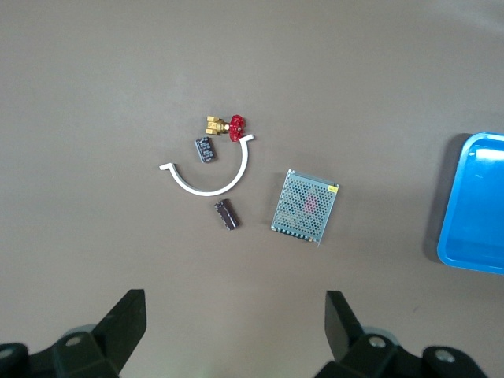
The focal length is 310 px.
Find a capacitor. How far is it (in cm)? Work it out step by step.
Location: (227, 214)
Edges: (220, 200), (234, 228)
Size in the image = sqrt((234 - 220)**2 + (228 - 200)**2) = 31 px
True size ~ 6.4 cm
Depth = focal length * true size / size in the image = 310 * 6.4 / 31 = 64.0 cm
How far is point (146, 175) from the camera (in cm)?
64.3
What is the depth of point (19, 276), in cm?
69.6
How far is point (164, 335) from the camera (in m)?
0.694
